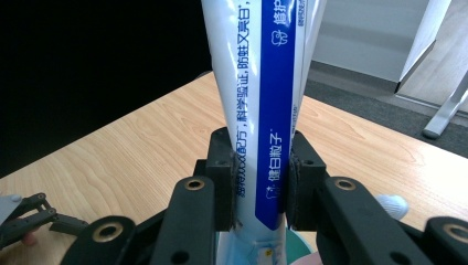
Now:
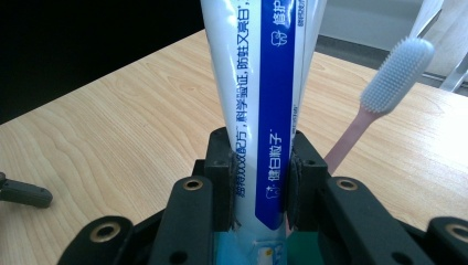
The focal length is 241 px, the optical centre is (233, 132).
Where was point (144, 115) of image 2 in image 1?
[162, 154]
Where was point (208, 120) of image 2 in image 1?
hidden
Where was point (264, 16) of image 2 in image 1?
moved
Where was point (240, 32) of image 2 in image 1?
moved
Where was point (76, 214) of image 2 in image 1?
hidden
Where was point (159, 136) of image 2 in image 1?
[176, 175]
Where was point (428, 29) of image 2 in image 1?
[423, 59]
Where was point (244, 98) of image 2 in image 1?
moved
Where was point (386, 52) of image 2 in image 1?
[384, 80]
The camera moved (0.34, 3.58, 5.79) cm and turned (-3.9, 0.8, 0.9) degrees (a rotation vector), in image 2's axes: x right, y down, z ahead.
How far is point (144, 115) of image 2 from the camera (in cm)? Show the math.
Match in image 1: (162, 154)
Lens distortion: small
Corrected for the turn = (162, 154) rotated by (3.9, -0.8, -0.9) degrees = (159, 139)
Shift in y = 139 - 115 = 24 px
Pixels from centre = 139 - 132 = 7 px
Depth = (focal length * move down - pixels from centre * move ahead) / shift = (241 * 3.58 - 7 * 5.79) / 24 = (862.78 - 40.53) / 24 = 822.25 / 24 = 34.3 cm
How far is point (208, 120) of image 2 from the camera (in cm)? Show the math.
Match in image 1: hidden, so can't triangulate
Depth by eye: about 30.9 cm
